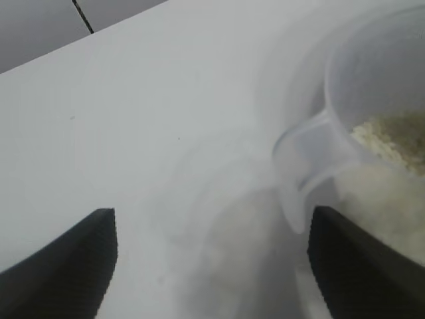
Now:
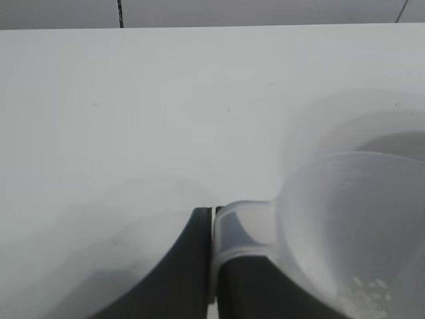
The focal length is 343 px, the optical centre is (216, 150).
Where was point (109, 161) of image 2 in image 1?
[94, 168]
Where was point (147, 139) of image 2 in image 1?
[125, 135]
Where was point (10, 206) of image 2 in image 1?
[15, 237]
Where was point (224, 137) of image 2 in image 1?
[198, 106]
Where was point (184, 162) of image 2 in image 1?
[164, 144]
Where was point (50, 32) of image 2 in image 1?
[23, 69]
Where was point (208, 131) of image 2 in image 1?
[181, 106]
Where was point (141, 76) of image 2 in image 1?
[110, 77]
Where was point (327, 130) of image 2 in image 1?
[303, 61]
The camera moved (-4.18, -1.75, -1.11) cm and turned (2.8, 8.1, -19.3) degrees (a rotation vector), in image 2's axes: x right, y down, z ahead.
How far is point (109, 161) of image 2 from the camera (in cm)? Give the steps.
Same point in image 1: (94, 168)
Lens distortion: small
Corrected for the turn = (94, 168) rotated by (-2.8, -8.1, 19.3) degrees = (35, 134)
Disparity in x = 35 - 109 = -74 px
Pixels from centre = 35 - 216 = -181 px
Depth = (focal length * move right - pixels from centre * move ahead) / disparity = (343 * (-4.18) - (-181) * (-1.11)) / (-74) = (-1433.74 - 200.91) / (-74) = -1634.65 / (-74) = 22.1 cm
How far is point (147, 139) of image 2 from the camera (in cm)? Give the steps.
Same point in image 1: (125, 135)
Lens distortion: small
Corrected for the turn = (125, 135) rotated by (-2.8, -8.1, 19.3) degrees = (80, 112)
Disparity in x = 80 - 147 = -67 px
Pixels from centre = 80 - 216 = -136 px
Depth = (focal length * move right - pixels from centre * move ahead) / disparity = (343 * (-4.18) - (-136) * (-1.11)) / (-67) = (-1433.74 - 150.96) / (-67) = -1584.7 / (-67) = 23.7 cm
